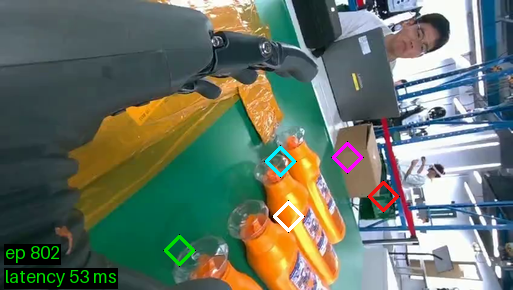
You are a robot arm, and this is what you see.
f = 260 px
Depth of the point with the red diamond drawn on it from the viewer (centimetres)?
269.1 cm
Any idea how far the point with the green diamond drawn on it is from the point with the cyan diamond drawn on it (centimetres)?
20.5 cm
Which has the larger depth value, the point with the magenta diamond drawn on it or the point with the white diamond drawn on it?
the point with the magenta diamond drawn on it
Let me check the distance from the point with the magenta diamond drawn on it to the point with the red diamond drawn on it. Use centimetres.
210.4 cm
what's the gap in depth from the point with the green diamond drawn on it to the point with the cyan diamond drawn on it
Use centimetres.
14.2 cm
